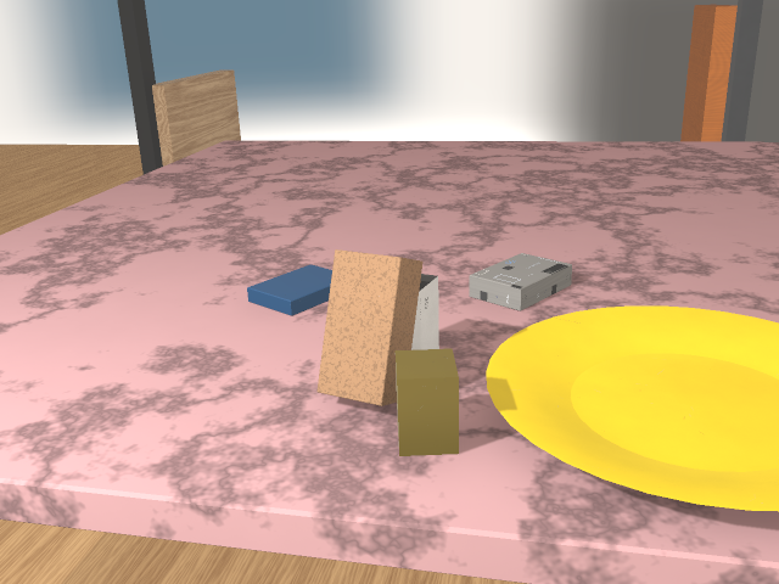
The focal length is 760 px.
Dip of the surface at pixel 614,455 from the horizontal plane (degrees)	17
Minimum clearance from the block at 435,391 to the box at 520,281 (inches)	8
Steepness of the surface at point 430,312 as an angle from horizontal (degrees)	90
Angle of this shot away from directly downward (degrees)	69
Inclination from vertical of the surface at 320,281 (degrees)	89
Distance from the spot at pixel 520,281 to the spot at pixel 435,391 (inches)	10
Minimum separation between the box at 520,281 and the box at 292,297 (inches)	4
